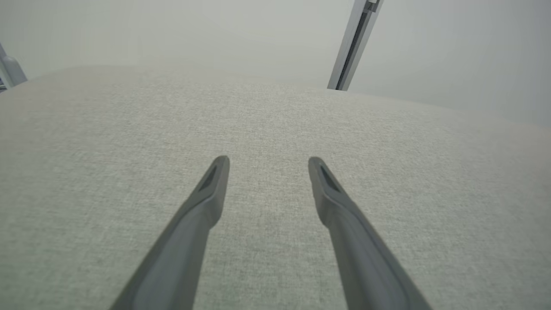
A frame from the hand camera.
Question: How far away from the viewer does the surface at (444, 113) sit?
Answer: Depth: 31.9 cm.

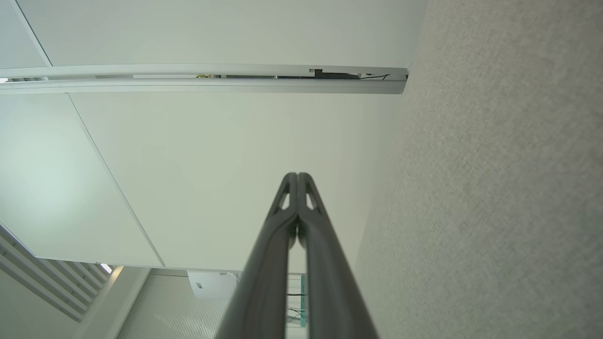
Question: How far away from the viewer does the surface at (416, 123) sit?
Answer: Depth: 28.9 cm.

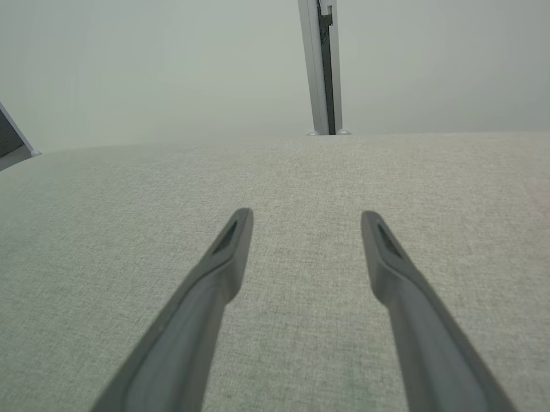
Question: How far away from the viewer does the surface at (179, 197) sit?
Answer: Depth: 31.0 cm.

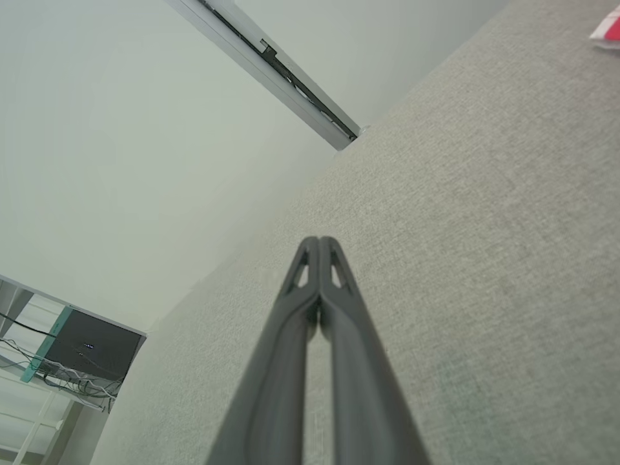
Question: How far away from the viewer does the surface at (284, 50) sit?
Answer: Depth: 57.9 cm.

